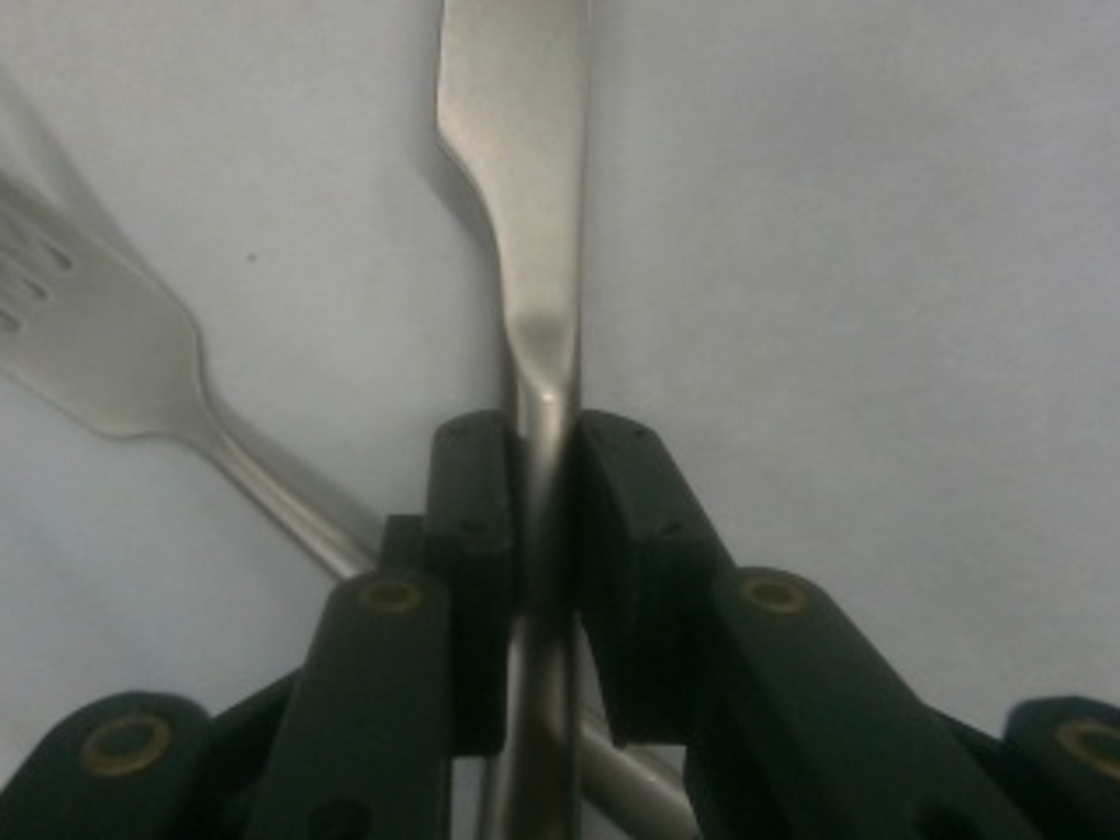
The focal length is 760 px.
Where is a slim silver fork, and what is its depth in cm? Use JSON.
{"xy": [82, 327], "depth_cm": 11.4}
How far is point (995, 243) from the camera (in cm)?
11.1
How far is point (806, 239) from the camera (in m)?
0.112
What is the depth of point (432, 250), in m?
0.113
